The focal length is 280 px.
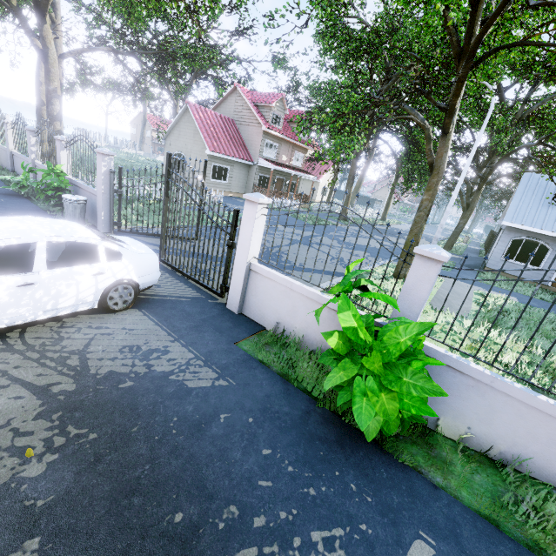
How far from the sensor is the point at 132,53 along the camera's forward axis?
17.0 metres

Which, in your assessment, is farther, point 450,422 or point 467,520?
point 450,422

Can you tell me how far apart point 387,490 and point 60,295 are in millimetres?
5289

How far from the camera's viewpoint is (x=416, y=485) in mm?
3338

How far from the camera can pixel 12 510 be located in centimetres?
233

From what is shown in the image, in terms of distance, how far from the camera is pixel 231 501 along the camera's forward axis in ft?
9.00

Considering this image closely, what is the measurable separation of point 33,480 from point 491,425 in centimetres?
528

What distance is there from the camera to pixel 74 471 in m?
2.69

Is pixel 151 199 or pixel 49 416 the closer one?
pixel 49 416

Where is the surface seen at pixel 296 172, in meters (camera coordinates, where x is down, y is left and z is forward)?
(-10.49, -1.82, 27.73)

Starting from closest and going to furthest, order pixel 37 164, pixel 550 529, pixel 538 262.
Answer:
pixel 550 529, pixel 37 164, pixel 538 262

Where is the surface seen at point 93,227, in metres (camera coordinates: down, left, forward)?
(-1.73, 6.32, 9.55)

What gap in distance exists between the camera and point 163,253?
25.7 ft

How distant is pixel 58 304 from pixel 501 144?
2350 cm

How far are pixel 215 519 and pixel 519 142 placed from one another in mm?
32313

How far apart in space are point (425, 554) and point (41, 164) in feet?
53.9

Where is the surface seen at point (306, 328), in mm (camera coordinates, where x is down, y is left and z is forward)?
(960, -548, 5307)

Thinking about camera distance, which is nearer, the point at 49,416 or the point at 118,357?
the point at 49,416

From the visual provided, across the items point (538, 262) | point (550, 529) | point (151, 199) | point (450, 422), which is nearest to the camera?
point (550, 529)

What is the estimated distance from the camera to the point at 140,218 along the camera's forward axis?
39.0ft

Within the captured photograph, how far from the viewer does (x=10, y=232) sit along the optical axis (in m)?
4.02

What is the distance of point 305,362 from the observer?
4.64 meters

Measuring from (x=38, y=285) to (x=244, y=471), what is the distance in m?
3.87
